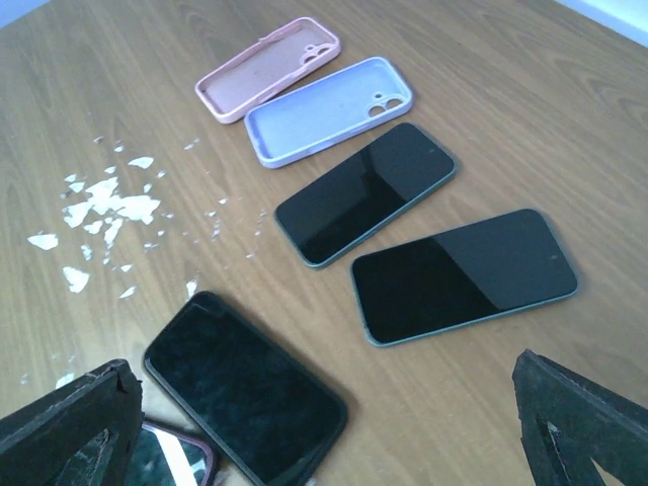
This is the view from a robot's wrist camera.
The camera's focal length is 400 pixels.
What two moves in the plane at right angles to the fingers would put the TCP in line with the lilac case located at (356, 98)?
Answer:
1.2 in right and 1.2 in up
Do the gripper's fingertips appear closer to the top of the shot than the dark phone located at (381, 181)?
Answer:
No
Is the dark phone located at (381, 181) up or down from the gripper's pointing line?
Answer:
Down
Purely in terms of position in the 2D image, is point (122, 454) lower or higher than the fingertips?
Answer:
Lower
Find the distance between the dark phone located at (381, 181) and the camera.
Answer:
12.8 in
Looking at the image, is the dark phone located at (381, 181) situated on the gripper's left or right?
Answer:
Right
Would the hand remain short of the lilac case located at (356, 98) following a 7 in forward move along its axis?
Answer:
Yes
